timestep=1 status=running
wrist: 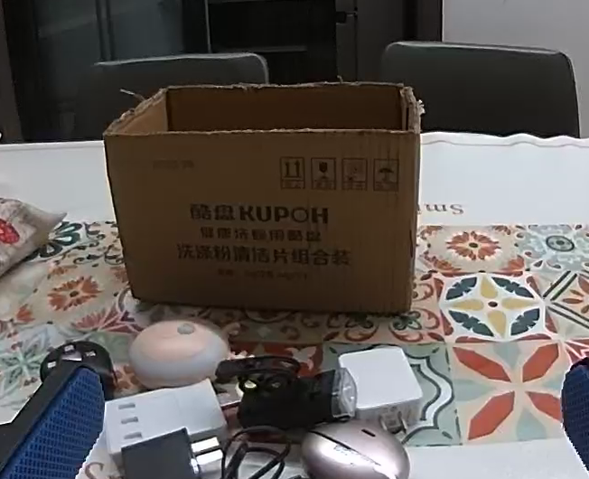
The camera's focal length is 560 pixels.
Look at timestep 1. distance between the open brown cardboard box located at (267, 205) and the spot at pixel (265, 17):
3263 mm
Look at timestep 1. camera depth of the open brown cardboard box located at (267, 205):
392 mm
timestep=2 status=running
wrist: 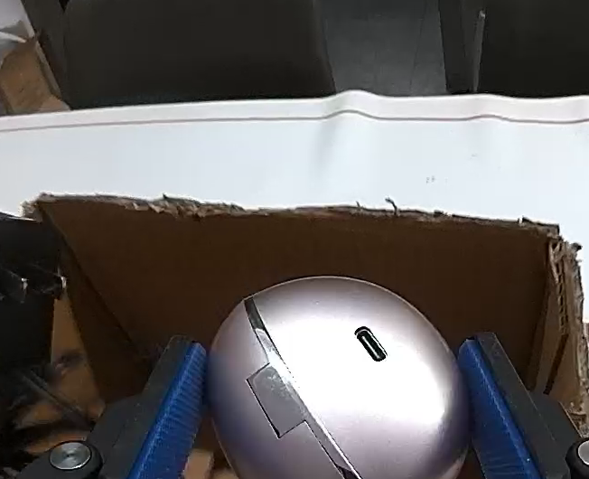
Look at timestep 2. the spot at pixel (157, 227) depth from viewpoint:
225 mm
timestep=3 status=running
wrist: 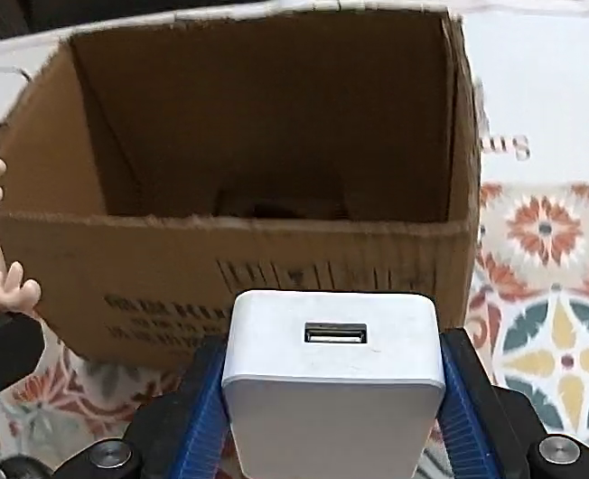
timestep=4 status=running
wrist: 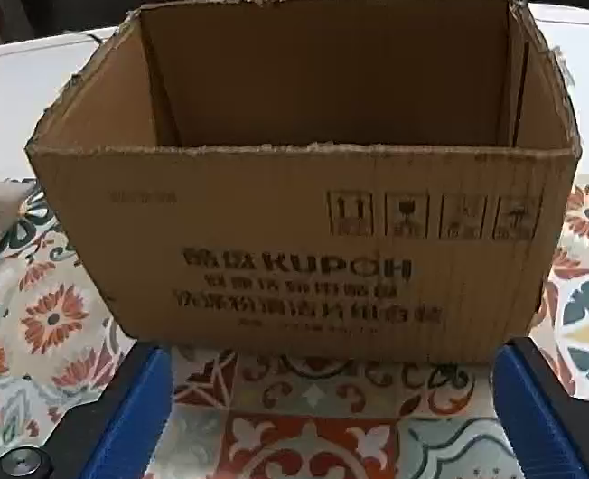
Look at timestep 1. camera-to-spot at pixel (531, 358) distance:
371 mm
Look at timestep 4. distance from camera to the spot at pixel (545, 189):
186 mm
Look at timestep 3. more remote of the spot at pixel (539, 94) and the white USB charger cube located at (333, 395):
the spot at pixel (539, 94)
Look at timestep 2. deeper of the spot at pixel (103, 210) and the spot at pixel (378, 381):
the spot at pixel (103, 210)
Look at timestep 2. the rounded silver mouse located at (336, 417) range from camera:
98 mm
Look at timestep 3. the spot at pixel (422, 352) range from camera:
103 mm
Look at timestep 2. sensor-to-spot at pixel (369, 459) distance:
94 mm
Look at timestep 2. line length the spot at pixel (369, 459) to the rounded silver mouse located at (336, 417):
10 mm
